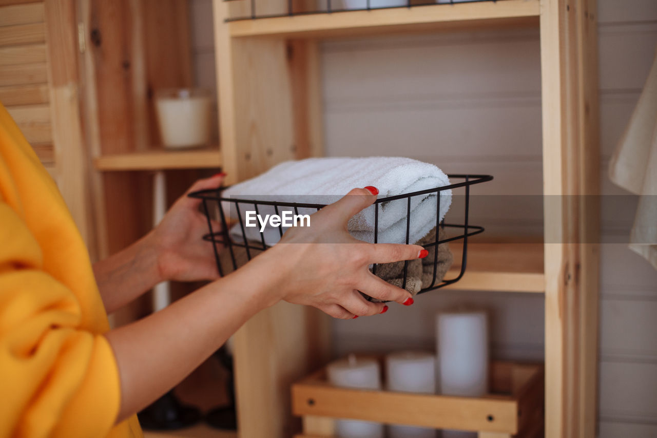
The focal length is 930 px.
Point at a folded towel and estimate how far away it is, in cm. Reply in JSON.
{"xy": [337, 186], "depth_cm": 106.8}
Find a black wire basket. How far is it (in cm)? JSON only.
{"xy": [278, 206], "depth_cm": 109.0}
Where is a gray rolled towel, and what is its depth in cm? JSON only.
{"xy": [383, 270], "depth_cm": 105.6}
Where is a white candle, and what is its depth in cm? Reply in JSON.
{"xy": [157, 216], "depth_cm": 148.3}
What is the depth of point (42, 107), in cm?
139.2
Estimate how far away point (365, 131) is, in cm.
157.5
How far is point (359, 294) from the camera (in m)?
1.016
